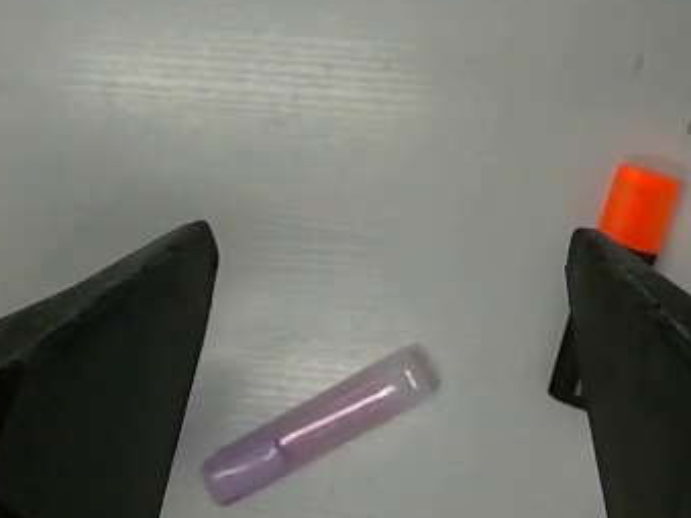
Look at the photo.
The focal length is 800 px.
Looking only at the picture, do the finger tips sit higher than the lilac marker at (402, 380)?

Yes.

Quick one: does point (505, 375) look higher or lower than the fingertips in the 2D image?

In the 2D image, point (505, 375) appears lower than the fingertips.

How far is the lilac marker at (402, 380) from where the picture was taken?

Looks like 36.4 centimetres.

